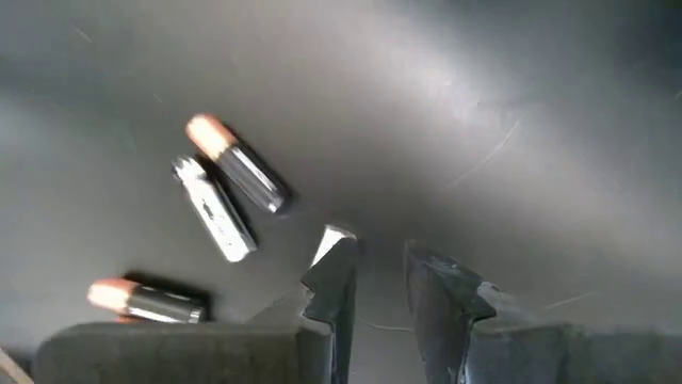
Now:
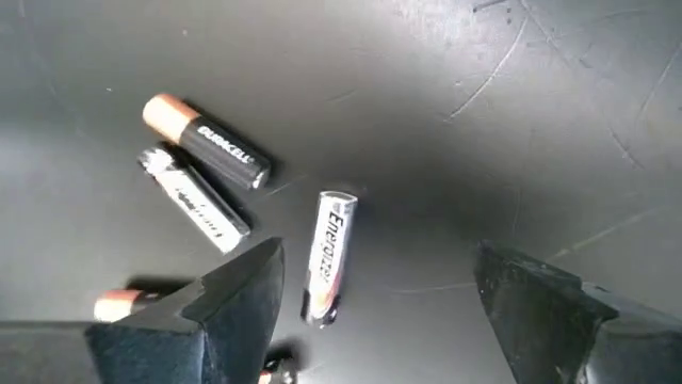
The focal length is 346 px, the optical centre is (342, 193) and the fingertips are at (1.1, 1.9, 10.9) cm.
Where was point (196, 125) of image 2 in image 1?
[234, 149]
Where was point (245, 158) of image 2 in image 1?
[270, 185]
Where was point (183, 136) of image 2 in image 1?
[221, 155]
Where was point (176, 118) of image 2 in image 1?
[218, 139]
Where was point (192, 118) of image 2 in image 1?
[231, 142]
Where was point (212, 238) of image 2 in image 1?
[222, 247]
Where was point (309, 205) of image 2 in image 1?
[313, 234]
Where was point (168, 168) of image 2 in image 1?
[198, 179]
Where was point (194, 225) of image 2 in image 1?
[208, 232]
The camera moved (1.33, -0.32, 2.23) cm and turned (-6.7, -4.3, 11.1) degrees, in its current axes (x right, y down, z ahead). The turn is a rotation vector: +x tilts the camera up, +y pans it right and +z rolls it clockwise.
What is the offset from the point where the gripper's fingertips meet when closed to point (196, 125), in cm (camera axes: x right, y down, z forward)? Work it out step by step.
In image 1: (234, 149)
Lens distortion: small
With the camera's turn undone = (234, 149) rotated by (6.7, 4.3, -11.1) degrees = (250, 128)
Parallax in x = 250 − 196 = 54 px
Pixels from centre = 250 − 342 = -92 px
Depth = (focal length × move right − pixels from centre × move ahead) / parallax = (346 × 1.33 − (-92) × 2.23) / 54 = (460.18 − (-205.16)) / 54 = 665.34 / 54 = 12.3 cm
Right of the camera = (x − centre x) × depth / focal length = (196 − 342) × 12.3 / 346 = -5.2 cm
Down from the camera = (y − centre y) × depth / focal length = (125 − 193) × 12.3 / 346 = -2.4 cm
Offset = (right, down, depth) − fingertips = (-5.2, -2.4, 12.3) − (1.1, 1.9, 10.9) = (-6.3, -4.3, 1.4) cm
Between the fingers? no
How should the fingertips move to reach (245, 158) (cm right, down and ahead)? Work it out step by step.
In image 1: (270, 185)
Lens distortion: small
With the camera's turn undone = (270, 185) rotated by (6.7, 4.3, -11.1) degrees = (292, 156)
Parallax in x = 292 − 245 = 47 px
Pixels from centre = 292 − 342 = -50 px
Depth = (focal length × move right − pixels from centre × move ahead) / parallax = (346 × 1.33 − (-50) × 2.23) / 47 = (460.18 − (-111.5)) / 47 = 571.68 / 47 = 12.2 cm
Right of the camera = (x − centre x) × depth / focal length = (245 − 342) × 12.2 / 346 = -3.4 cm
Down from the camera = (y − centre y) × depth / focal length = (158 − 193) × 12.2 / 346 = -1.2 cm
Offset = (right, down, depth) − fingertips = (-3.4, -1.2, 12.2) − (1.1, 1.9, 10.9) = (-4.5, -3.1, 1.3) cm
Between the fingers? no
